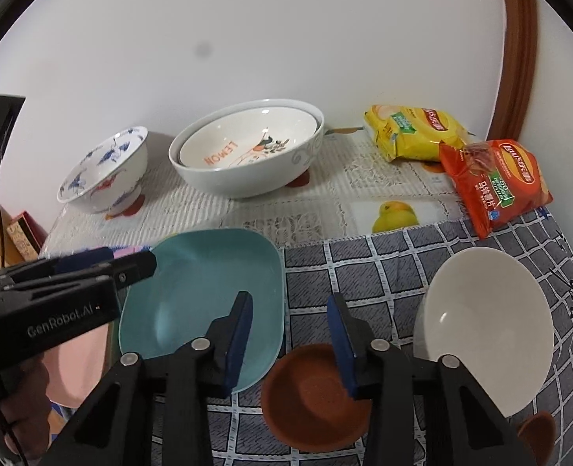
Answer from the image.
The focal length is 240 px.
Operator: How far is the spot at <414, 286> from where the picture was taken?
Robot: Around 19 centimeters.
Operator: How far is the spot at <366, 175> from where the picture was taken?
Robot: Around 29 centimeters.
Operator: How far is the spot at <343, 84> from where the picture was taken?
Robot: Around 33 centimeters.
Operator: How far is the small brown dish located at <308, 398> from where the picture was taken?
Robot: Around 14 centimeters.
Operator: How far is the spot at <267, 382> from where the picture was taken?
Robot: Around 13 centimeters.
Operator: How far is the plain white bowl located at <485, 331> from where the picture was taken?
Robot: Around 13 centimeters.
